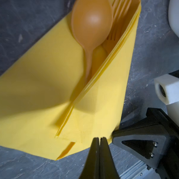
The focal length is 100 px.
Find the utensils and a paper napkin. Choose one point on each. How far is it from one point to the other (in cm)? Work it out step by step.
Utensils: at (91, 26), depth ~ 9.2 cm
Paper napkin: at (31, 96), depth ~ 9.6 cm
Offset across the image ~ 8.4 cm
Depth offset = 9.6 - 9.2 = 0.4 cm
Distance = sqrt(offset across the image**2 + depth offset**2) = sqrt(8.4**2 + 0.4**2) = 8.4 cm
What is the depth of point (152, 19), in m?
0.14
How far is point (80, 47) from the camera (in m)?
0.10
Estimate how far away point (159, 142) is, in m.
0.15
